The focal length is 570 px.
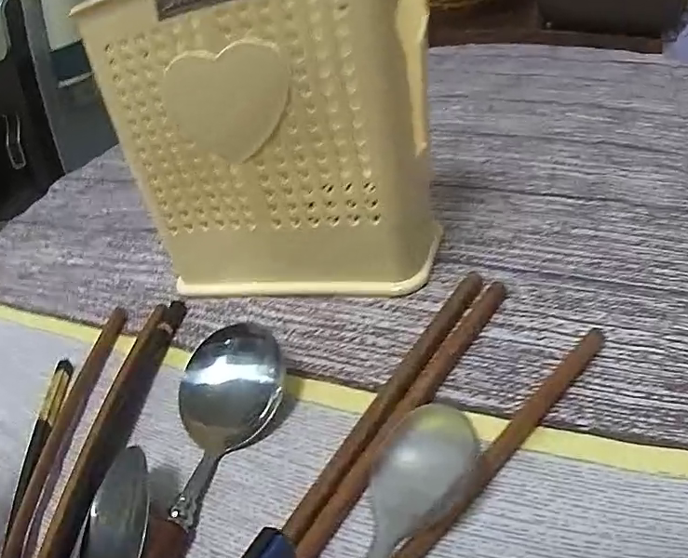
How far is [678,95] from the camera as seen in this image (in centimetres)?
41.8

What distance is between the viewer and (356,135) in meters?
0.21

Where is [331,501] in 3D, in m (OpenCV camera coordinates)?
(-0.006, 0.066, 0.164)

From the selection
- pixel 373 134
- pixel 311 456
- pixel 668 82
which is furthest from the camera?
pixel 668 82

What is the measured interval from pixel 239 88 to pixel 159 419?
13.0 centimetres

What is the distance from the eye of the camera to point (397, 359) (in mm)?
217

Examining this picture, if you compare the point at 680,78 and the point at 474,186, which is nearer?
the point at 474,186

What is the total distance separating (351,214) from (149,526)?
14.0 centimetres

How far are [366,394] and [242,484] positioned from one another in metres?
0.06

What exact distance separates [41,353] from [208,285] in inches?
4.16

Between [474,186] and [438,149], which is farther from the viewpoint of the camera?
[438,149]

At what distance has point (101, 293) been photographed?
0.32 metres

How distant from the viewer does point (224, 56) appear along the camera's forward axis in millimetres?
204

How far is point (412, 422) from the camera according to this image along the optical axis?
0.533 feet

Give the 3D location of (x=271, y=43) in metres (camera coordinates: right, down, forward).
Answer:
(-0.030, -0.086, 0.197)

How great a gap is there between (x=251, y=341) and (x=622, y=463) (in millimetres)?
136

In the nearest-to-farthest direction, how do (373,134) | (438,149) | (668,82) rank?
(373,134), (438,149), (668,82)

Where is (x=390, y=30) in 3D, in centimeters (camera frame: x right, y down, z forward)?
(1.1, -8.7, 18.7)

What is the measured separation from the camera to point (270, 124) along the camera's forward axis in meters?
0.22

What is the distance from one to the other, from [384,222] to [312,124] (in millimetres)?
50

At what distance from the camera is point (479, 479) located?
0.16 meters

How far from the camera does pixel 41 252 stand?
1.288 feet

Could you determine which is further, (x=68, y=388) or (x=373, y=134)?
(x=68, y=388)
